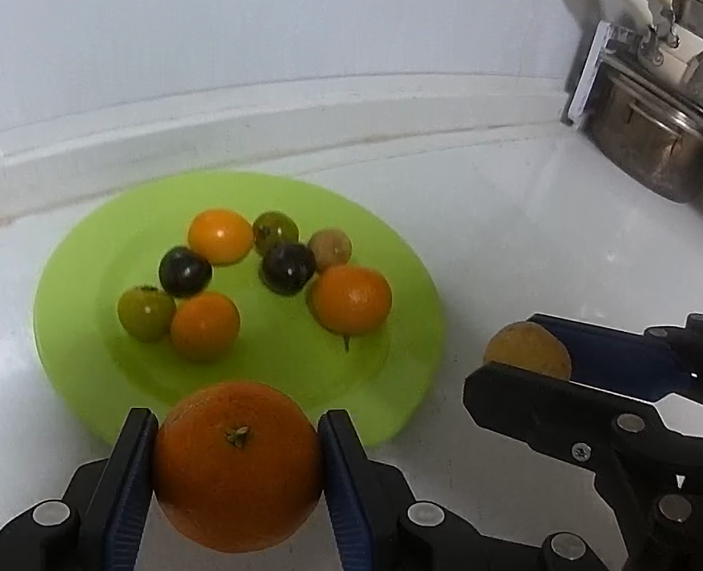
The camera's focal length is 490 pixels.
How far back from the lens is pixel [78, 60]? Give it in mm. A rough figure will do. Answer: roughly 255 millimetres
Give me the depth of pixel [421, 163]. Give it in mm. A rough figure will do. Answer: roughly 440 millimetres
Pixel [244, 25] or pixel [513, 425]: which one is nearer the camera? Answer: pixel [513, 425]
Estimate how far from the lens pixel [70, 421] is. Give it in mm. A rough figure will do. Answer: roughly 193 millimetres
